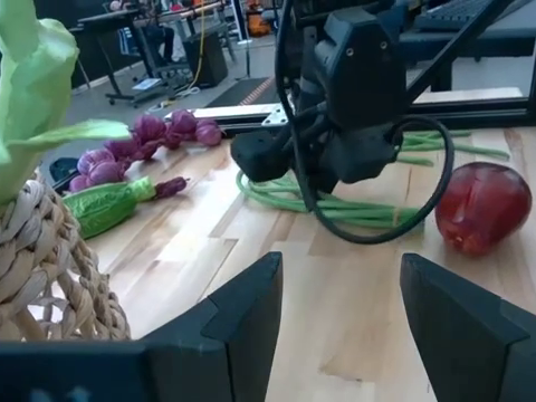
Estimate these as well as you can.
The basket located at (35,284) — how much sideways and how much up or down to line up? Slide 119 millimeters left and 23 millimeters down.
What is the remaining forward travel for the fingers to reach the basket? 26 millimeters along the approach axis.
